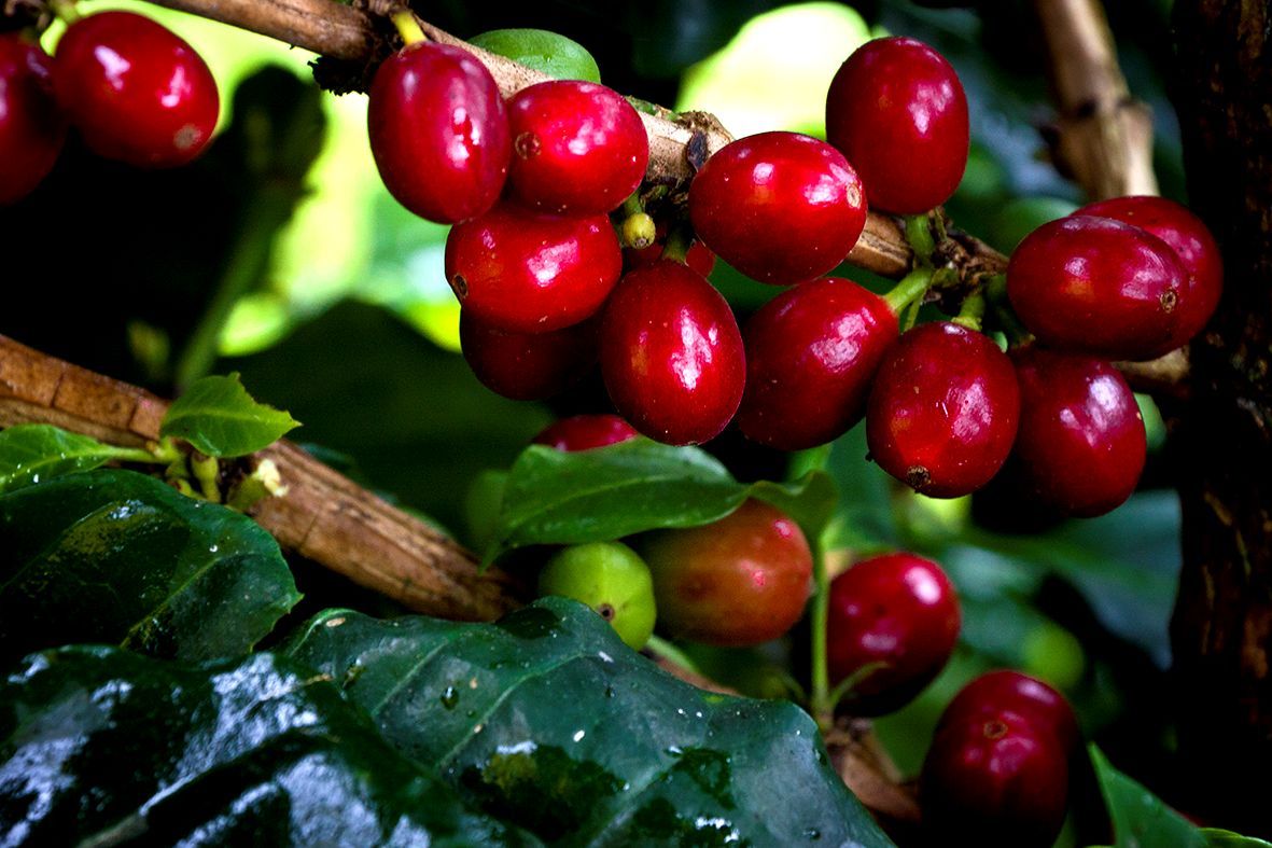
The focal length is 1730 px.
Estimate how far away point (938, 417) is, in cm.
14.9
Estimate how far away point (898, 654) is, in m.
0.203
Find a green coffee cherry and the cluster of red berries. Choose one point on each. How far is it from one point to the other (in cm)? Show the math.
Green coffee cherry: at (542, 53), depth ≈ 15.1 cm
Cluster of red berries: at (788, 236), depth ≈ 14.3 cm
Offset across the image ≈ 2.7 cm
Depth offset = 15.1 − 14.3 = 0.8 cm
Distance = √(offset across the image² + depth offset²) = √(2.7² + 0.8²) = 2.8 cm
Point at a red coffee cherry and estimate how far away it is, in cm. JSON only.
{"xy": [439, 131], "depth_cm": 12.9}
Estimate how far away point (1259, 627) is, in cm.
18.0
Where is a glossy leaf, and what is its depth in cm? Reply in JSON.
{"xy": [637, 495], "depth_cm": 18.1}
